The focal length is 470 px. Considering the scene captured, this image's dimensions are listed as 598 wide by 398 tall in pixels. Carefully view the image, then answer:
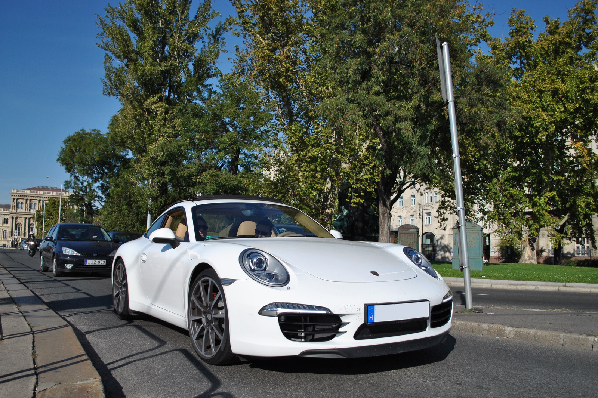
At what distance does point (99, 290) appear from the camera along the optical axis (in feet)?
30.4

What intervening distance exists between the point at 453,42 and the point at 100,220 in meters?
36.6

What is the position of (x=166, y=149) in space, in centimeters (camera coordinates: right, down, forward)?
(-698, -261, 2459)

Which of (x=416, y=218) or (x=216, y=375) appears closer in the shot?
(x=216, y=375)

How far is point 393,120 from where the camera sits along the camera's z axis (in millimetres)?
17500

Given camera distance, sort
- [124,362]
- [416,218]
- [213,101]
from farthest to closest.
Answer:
[416,218]
[213,101]
[124,362]

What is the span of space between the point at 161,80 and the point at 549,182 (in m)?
24.4

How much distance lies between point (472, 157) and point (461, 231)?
20.4 m

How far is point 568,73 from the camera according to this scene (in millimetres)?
26969

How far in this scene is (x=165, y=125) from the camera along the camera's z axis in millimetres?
26953

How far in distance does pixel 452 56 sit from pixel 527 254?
19.3 m

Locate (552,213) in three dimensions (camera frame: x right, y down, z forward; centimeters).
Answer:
(1854, 106, 3419)

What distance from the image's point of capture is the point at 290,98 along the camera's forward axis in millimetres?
28656

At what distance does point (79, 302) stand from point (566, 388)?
6.77 m

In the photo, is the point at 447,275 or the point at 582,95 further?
the point at 582,95

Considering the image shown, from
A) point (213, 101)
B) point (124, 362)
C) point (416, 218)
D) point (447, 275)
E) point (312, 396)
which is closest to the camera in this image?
point (312, 396)

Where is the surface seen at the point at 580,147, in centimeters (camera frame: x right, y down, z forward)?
(1596, -292, 2650)

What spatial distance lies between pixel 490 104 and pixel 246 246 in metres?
17.1

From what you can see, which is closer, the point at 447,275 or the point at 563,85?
the point at 447,275

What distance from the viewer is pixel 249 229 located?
4.59 metres

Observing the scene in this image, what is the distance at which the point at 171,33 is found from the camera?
2859 centimetres

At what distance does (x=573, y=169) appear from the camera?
28.4 m

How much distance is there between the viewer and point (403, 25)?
58.2ft
